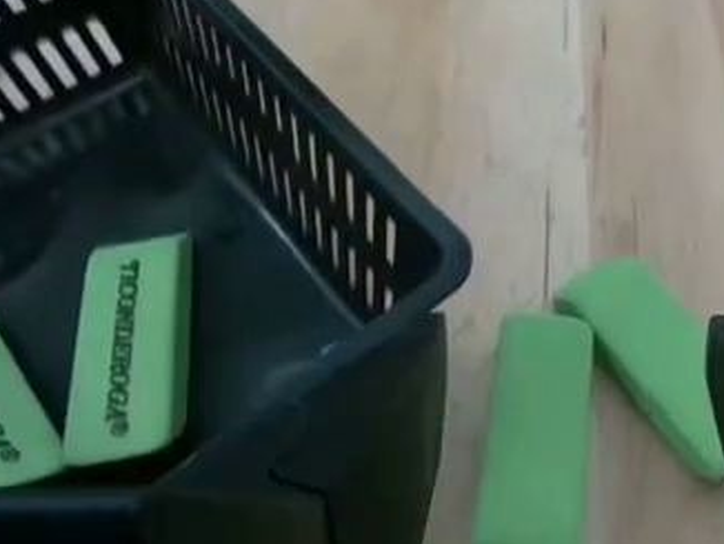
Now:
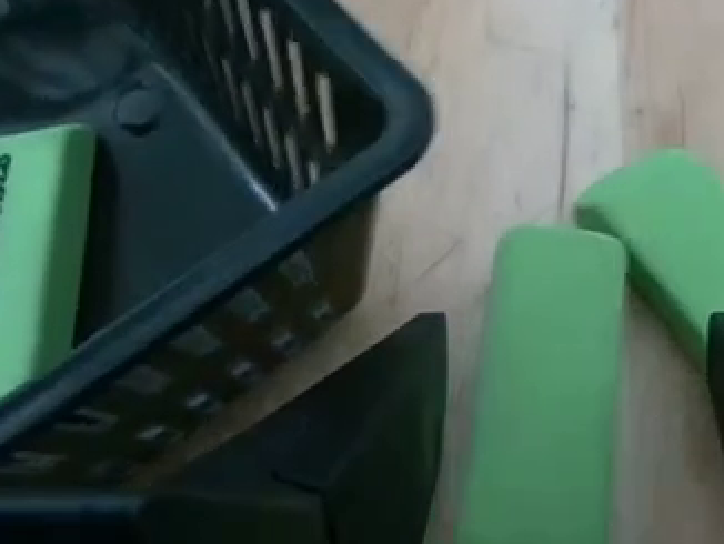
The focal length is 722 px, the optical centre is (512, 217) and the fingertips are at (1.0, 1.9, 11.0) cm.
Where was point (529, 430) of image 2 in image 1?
[527, 459]
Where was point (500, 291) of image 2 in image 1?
[503, 361]
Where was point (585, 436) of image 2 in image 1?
[565, 464]
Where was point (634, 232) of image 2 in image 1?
[599, 318]
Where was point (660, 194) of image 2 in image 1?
[617, 289]
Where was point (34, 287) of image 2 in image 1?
[167, 360]
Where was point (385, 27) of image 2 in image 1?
[411, 161]
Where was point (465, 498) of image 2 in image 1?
[480, 510]
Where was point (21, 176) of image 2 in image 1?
[148, 276]
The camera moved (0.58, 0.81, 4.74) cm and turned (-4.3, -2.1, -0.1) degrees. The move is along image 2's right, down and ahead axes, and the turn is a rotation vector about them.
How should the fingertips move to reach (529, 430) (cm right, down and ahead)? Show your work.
Same point in image 1: (527, 459)
Lens distortion: small, but the point shifts too little to triangulate reliably
Depth by eye ≈ 10.3 cm
Right of the camera = (x − centre x) × depth ÷ focal length = (529 − 512) × 10.3 ÷ 722 = 0.2 cm
Down from the camera = (y − centre y) × depth ÷ focal length = (430 − 217) × 10.3 ÷ 722 = 3.0 cm
Offset = (right, down, depth) − fingertips = (0.2, 3.0, 10.3) − (1.0, 1.9, 11.0) = (-0.8, 1.1, -0.7) cm
Between the fingers? yes
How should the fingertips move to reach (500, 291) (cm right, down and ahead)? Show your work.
Same point in image 1: (503, 361)
Lens distortion: small
With the camera's turn undone = (503, 361) rotated by (4.3, 2.1, 0.1) degrees = (529, 305)
Disparity in x = 529 − 500 = 29 px
Pixels from centre = 529 − 512 = 17 px
Depth = (focal length × move right − pixels from centre × move ahead) ÷ disparity = (722 × 0.58 − 17 × 4.74) ÷ 29 = (418.76 − 80.58) ÷ 29 = 338.18 ÷ 29 = 11.7 cm
Right of the camera = (x − centre x) × depth ÷ focal length = (500 − 512) × 11.7 ÷ 722 = -0.2 cm
Down from the camera = (y − centre y) × depth ÷ focal length = (291 − 217) × 11.7 ÷ 722 = 1.2 cm
Offset = (right, down, depth) − fingertips = (-0.2, 1.2, 11.7) − (1.0, 1.9, 11.0) = (-1.2, -0.7, 0.7) cm
Between the fingers? maybe
